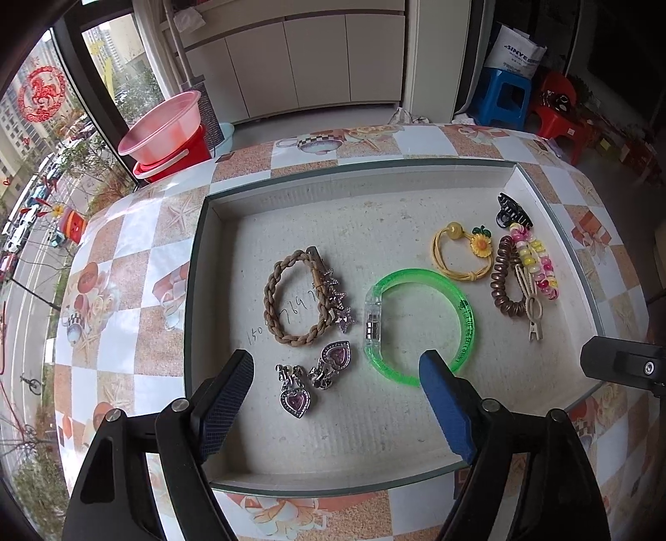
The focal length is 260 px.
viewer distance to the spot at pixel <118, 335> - 176 millimetres
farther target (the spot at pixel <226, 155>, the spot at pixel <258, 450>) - The spot at pixel <226, 155>
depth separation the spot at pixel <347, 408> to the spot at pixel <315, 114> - 1103 millimetres
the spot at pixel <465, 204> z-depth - 201 millimetres
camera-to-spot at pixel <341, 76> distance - 1008 millimetres
